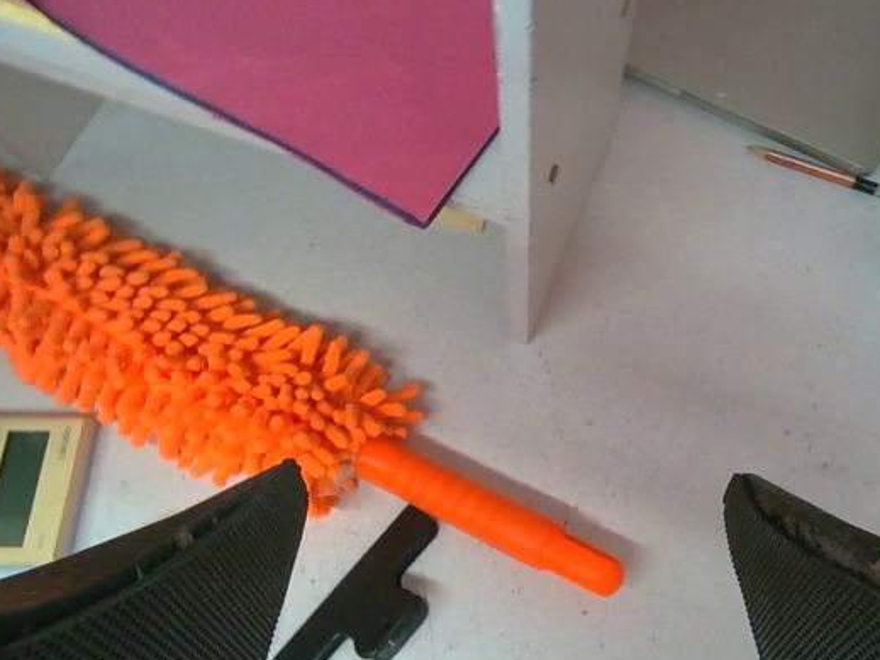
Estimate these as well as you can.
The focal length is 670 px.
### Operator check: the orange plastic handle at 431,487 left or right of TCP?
I'd say left.

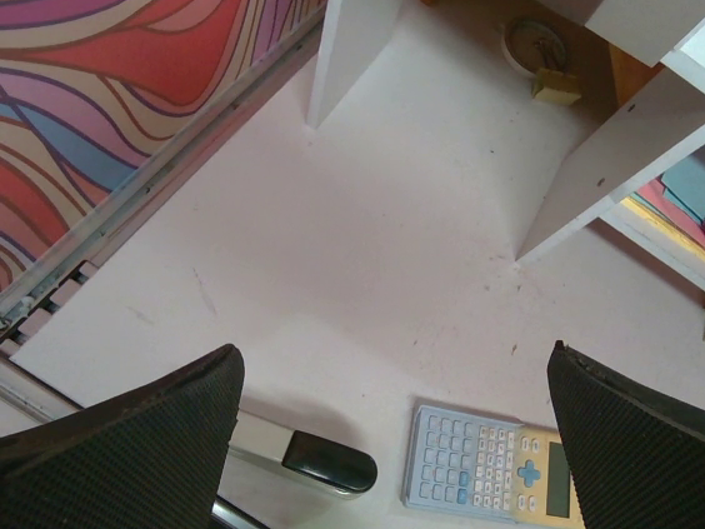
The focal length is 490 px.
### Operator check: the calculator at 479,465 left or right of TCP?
I'd say right.

